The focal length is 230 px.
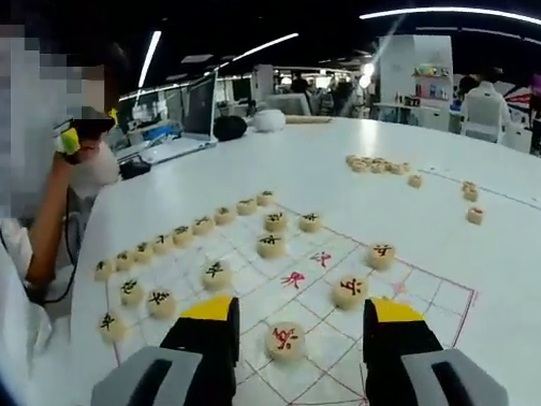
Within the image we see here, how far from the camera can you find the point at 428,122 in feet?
7.949

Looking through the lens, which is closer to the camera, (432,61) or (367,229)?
(367,229)

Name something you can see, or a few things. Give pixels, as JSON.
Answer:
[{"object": "chessboard", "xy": [425, 310]}]

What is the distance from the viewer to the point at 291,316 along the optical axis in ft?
0.503

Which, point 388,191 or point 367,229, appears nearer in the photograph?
point 367,229

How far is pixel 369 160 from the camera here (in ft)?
1.365

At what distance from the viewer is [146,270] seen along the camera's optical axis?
0.711 ft

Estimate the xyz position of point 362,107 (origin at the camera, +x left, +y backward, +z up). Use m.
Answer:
(-1.918, -4.283, 2.042)

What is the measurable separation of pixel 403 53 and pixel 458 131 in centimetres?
255.8

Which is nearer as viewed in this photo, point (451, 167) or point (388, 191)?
point (388, 191)

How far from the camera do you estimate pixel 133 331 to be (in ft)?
0.473

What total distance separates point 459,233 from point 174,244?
33.3cm

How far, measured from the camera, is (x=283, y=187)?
374 millimetres

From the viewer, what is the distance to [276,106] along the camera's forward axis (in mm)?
1625

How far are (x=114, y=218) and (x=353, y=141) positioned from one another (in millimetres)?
638

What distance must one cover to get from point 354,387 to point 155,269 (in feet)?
0.705

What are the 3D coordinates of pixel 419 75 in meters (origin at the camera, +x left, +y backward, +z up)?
(-2.503, -2.863, 2.224)

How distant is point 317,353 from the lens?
0.400ft
